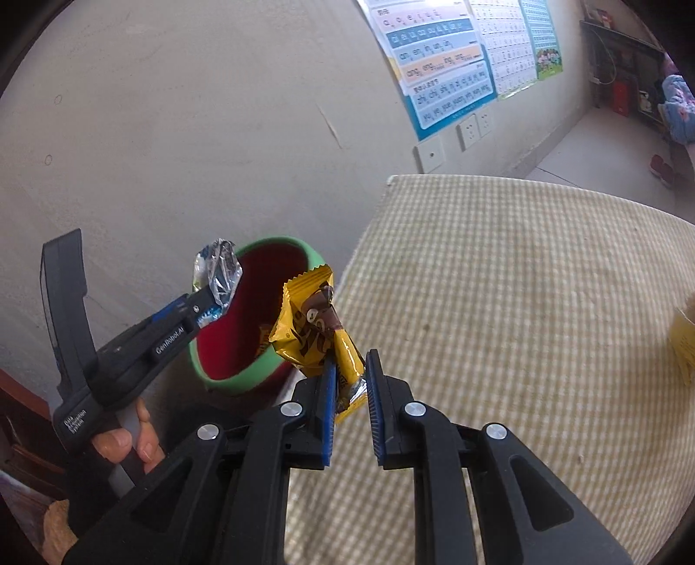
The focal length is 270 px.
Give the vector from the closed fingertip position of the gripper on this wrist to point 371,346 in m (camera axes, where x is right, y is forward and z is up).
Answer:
(0.023, 0.133, -0.016)

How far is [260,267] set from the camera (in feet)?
1.45

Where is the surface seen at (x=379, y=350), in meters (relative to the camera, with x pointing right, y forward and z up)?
(0.031, 0.256, -0.056)

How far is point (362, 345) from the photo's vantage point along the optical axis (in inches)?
10.56

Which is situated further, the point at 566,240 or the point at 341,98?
the point at 341,98

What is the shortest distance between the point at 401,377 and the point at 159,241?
1.531ft

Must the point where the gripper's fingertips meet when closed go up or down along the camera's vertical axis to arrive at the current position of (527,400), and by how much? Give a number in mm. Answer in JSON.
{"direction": "down", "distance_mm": 51}

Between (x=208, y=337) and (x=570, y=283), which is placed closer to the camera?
(x=570, y=283)

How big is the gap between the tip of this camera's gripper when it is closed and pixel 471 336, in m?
0.15

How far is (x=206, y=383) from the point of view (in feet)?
0.97

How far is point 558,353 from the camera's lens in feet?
0.57

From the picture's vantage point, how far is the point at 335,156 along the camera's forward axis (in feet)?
1.62

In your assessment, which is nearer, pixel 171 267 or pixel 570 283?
pixel 570 283

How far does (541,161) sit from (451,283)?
1145mm

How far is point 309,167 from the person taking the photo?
482 millimetres

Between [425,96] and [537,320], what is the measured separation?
0.58 meters

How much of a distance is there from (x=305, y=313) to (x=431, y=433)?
0.07 metres

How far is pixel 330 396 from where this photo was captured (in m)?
0.09

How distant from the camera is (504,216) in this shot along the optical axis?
27.6 centimetres

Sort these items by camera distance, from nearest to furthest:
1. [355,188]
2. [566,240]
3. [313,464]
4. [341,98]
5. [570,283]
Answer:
[313,464] < [570,283] < [566,240] < [341,98] < [355,188]

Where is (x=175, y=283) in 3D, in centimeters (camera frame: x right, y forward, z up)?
(-35.0, 46.3, 2.0)

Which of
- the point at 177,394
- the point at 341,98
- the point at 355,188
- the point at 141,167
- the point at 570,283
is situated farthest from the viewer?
the point at 177,394

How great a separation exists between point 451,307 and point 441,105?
0.58 m

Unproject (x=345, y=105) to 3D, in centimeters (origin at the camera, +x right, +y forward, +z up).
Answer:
(-0.4, 43.3, 37.0)

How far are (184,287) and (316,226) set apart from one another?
31.3cm

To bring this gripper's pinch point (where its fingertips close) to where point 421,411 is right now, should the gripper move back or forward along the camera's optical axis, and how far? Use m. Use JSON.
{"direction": "back", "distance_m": 0.057}

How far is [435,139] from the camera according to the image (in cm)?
57.7
